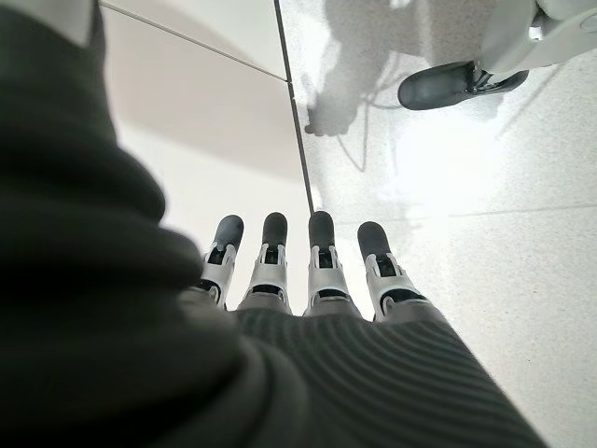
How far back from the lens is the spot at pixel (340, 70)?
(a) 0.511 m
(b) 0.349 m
(a) 0.511 m
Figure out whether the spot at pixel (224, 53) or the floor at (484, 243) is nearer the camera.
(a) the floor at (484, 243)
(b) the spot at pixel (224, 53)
(b) the spot at pixel (224, 53)
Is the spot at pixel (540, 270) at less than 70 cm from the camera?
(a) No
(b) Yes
(b) Yes
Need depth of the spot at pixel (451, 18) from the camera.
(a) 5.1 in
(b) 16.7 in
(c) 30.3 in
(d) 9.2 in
(b) 16.7 in
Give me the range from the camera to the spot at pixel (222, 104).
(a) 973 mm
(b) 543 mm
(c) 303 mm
(c) 303 mm
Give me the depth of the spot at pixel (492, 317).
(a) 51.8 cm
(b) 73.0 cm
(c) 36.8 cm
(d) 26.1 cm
(a) 51.8 cm
